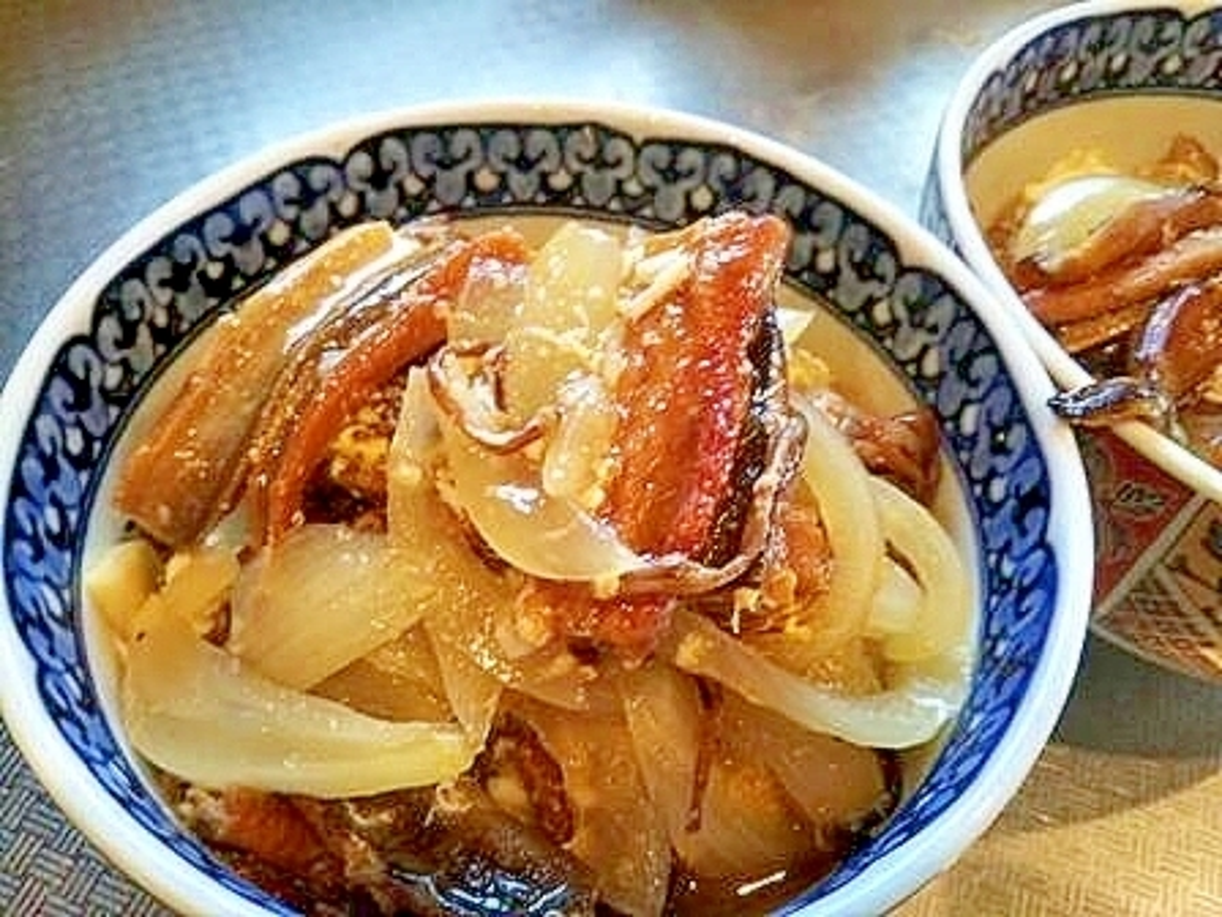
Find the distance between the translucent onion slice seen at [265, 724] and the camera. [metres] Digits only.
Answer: 0.377
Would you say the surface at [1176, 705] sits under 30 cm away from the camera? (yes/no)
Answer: no
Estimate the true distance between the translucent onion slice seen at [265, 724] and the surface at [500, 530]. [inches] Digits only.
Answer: 1.7
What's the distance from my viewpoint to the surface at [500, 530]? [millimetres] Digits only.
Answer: 375
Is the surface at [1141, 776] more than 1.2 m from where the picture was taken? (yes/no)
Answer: no
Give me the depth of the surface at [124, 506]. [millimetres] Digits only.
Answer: 405
